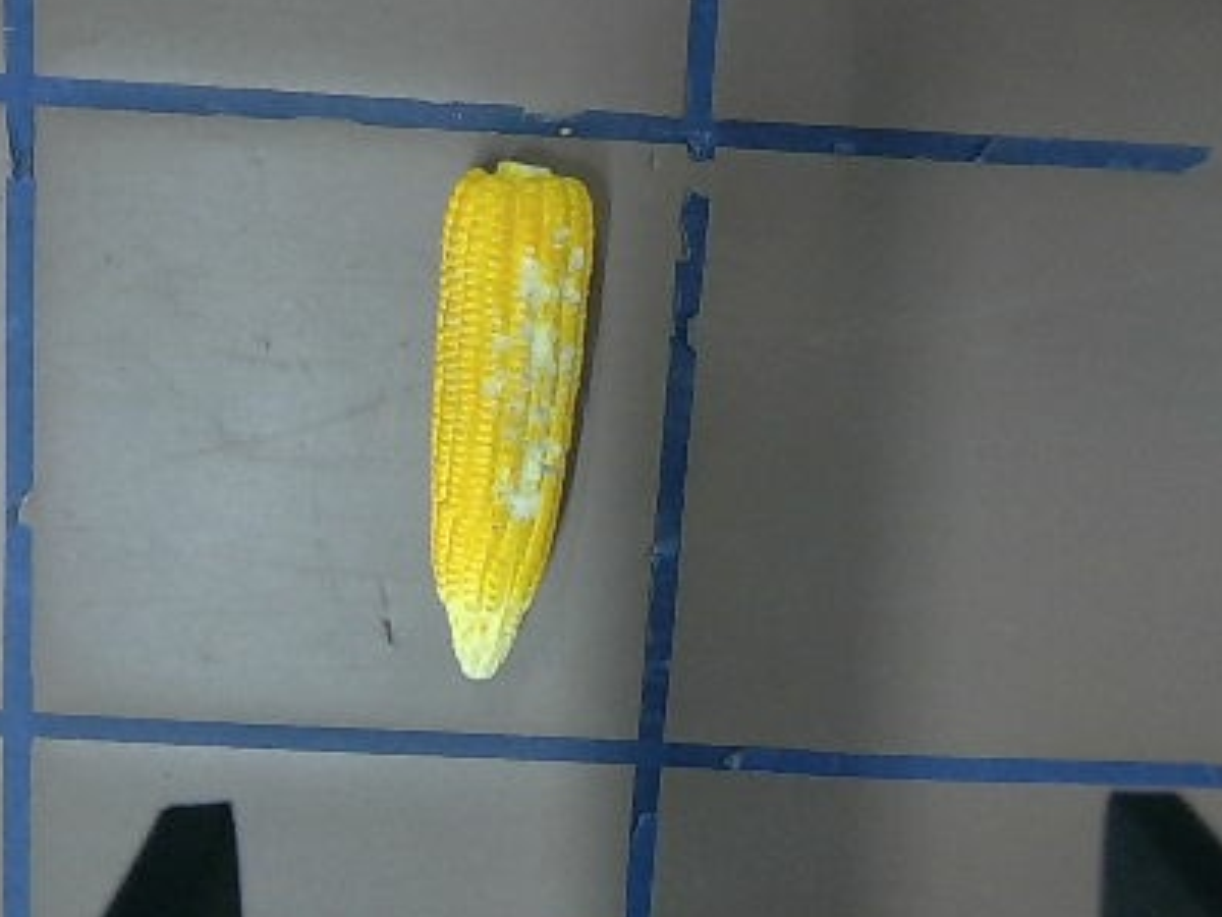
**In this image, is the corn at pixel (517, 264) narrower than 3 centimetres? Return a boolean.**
False

